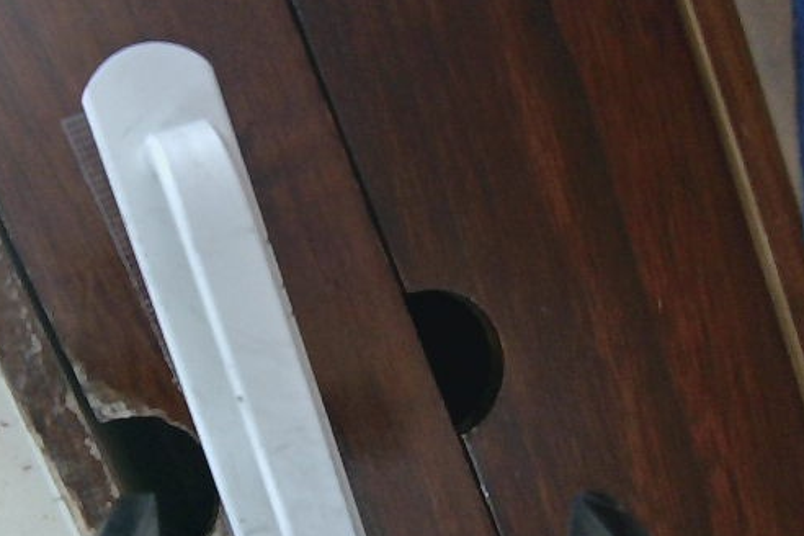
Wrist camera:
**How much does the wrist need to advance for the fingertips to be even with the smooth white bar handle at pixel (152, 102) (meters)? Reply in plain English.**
For the fingertips to be even with the smooth white bar handle at pixel (152, 102), the arm must advance 0.022 m.

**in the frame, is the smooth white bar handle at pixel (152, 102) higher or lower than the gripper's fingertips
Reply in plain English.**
In the frame, the smooth white bar handle at pixel (152, 102) appears higher than the gripper's fingertips.

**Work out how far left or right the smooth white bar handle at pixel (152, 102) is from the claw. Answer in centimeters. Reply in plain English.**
Lining my fingers up with the smooth white bar handle at pixel (152, 102) takes a sideways move of 4.5 cm to the left.

